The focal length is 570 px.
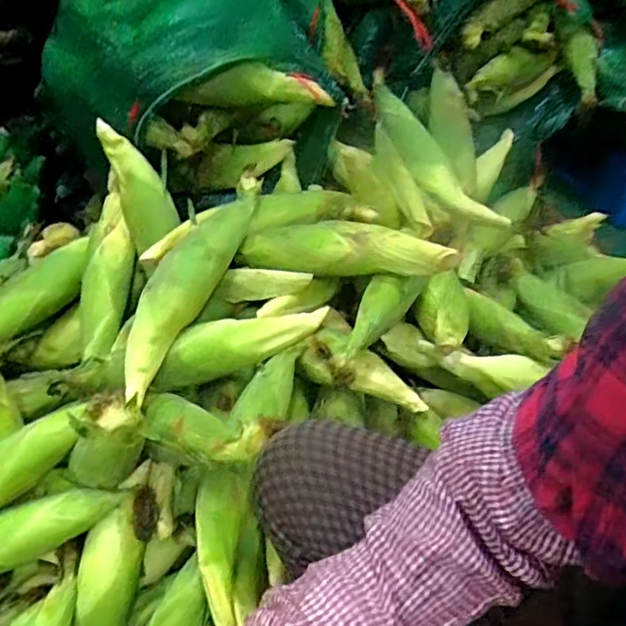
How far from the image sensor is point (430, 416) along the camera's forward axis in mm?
756

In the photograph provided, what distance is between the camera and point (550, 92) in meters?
1.191

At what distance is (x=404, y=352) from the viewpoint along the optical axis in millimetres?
852

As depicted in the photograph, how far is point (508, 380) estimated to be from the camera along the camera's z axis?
2.597 feet

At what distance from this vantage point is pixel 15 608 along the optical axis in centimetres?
72.2

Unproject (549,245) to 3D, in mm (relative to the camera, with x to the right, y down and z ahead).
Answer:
(437, -125, 1057)

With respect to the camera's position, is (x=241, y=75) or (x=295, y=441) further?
(x=241, y=75)

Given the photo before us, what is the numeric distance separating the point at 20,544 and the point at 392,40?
94.1 cm

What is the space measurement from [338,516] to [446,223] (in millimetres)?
496

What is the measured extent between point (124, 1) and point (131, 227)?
430 millimetres

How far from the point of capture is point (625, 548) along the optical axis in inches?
11.81

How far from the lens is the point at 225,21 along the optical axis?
82.3 cm

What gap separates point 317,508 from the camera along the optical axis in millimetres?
510

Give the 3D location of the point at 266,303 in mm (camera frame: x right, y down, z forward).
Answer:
(-66, -14, 811)

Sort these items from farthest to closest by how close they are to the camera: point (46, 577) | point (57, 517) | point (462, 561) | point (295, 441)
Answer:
point (46, 577), point (57, 517), point (295, 441), point (462, 561)

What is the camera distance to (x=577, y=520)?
315 millimetres

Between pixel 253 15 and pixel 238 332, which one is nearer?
pixel 238 332

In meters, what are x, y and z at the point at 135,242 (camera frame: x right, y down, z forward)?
(-0.269, -0.107, 0.867)

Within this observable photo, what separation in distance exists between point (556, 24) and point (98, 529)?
115.5 cm

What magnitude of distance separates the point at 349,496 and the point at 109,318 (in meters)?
0.458

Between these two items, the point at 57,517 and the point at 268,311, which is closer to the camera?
the point at 57,517

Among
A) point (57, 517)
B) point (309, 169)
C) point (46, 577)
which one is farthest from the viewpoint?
point (309, 169)

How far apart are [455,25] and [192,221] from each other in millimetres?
610
